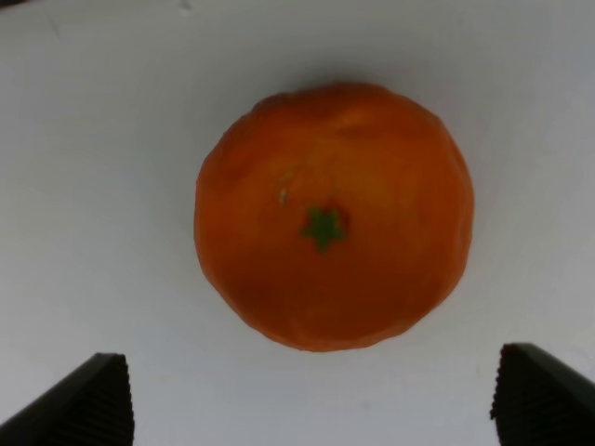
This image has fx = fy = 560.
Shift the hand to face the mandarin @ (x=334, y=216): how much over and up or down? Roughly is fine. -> Right: 0 cm and up: 3 cm
